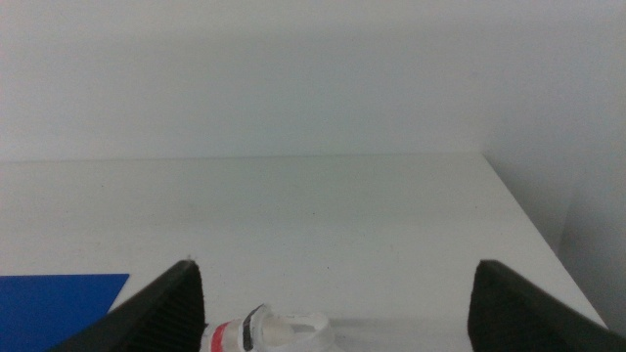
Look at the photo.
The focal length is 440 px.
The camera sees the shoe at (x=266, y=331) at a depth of 27.1 cm.
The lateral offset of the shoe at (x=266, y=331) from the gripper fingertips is 3.4 cm to the left.
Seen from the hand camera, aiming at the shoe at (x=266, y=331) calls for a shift down.
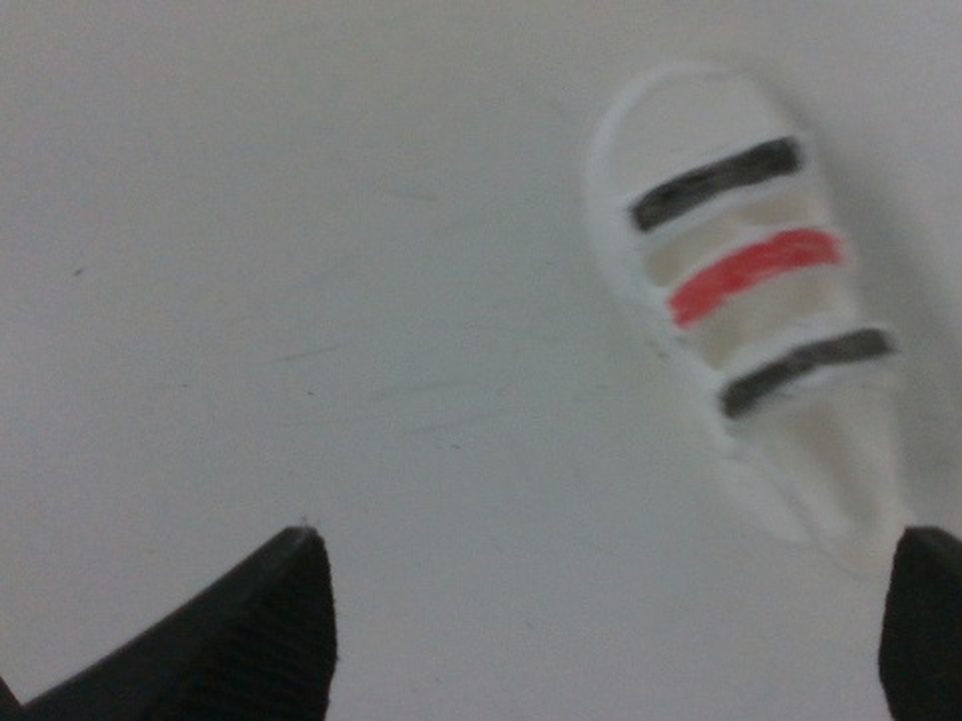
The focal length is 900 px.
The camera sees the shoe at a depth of 19.7 cm.
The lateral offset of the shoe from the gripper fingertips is 3.6 cm to the right.
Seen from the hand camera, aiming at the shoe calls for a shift up.
